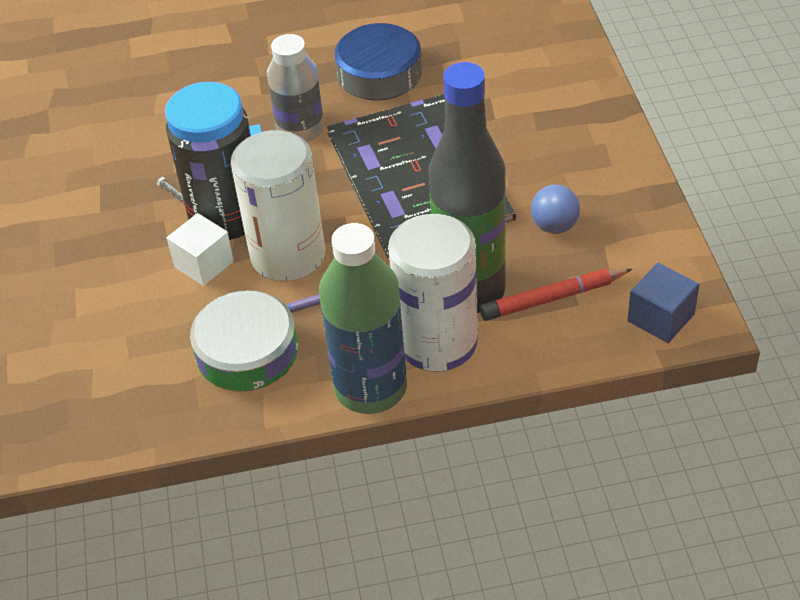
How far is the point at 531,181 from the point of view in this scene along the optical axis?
124.5 cm

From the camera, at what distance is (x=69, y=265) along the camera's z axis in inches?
47.60

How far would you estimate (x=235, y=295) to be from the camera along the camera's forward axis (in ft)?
3.69

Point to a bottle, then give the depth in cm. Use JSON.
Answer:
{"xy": [471, 176], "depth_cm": 103.3}

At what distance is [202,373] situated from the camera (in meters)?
1.11

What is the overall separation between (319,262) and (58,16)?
0.48 metres

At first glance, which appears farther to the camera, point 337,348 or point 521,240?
point 521,240

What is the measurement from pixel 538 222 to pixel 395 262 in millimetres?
202

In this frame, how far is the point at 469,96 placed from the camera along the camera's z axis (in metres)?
0.99

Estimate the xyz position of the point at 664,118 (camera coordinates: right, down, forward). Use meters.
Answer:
(0.470, -0.322, 2.421)

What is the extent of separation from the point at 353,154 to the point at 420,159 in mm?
63

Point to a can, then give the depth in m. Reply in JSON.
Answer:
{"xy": [279, 204], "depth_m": 1.107}

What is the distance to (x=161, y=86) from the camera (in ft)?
4.48

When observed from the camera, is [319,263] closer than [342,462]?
Yes

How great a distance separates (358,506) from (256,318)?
2.825 ft

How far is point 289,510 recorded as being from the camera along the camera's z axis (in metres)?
1.92

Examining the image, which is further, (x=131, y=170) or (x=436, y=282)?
(x=131, y=170)

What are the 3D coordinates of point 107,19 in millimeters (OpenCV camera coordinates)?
(-310, -297, 1445)

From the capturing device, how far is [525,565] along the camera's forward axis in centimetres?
184.4
